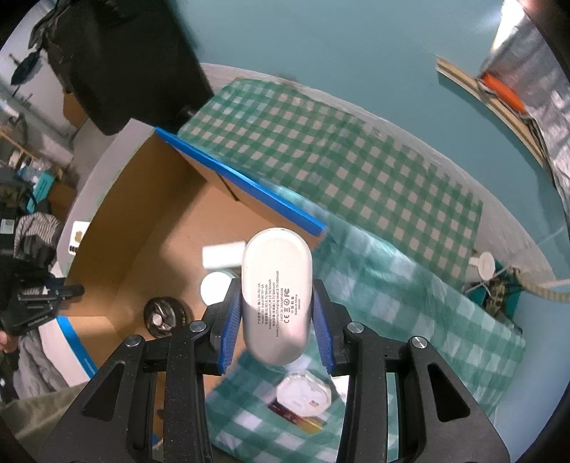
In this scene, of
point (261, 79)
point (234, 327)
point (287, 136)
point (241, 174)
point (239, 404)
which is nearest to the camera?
point (234, 327)

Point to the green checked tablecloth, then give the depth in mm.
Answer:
[385,249], 251 mm

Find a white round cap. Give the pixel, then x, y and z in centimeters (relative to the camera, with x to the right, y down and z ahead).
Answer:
(216, 287), at (-5.8, 5.5, 20.3)

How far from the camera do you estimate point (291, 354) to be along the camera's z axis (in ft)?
0.323

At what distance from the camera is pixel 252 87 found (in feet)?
2.552

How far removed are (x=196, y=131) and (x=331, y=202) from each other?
58.3 centimetres

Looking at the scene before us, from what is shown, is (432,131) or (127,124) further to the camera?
(432,131)

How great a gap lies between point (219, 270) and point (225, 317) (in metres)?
0.150

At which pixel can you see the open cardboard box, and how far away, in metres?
[150, 199], 0.266 metres

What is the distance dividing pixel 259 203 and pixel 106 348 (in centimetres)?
30.5

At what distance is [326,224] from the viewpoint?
268 mm

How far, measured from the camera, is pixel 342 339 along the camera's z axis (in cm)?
7.0

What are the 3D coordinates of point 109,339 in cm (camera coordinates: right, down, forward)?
(-25.7, 16.9, 23.5)

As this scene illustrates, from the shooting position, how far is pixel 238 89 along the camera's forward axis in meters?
0.789

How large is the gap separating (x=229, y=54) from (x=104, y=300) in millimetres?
981

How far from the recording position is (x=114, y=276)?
0.872ft

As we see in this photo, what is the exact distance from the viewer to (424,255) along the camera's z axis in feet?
1.802

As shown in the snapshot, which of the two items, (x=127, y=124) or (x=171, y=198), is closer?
(x=171, y=198)

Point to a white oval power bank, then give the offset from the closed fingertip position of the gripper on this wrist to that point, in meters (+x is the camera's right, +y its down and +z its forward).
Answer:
(276, 297), offset (-0.001, -0.005, -0.031)

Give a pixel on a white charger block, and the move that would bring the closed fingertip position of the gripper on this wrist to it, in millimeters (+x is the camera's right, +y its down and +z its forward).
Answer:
[223,255], offset (-56, -11, 96)

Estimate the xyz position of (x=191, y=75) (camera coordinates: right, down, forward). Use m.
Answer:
(-0.435, -0.794, 0.859)

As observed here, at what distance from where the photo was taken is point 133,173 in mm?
218

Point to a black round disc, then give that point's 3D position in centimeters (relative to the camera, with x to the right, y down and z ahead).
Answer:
(162, 317), at (-14.4, 11.1, 23.7)
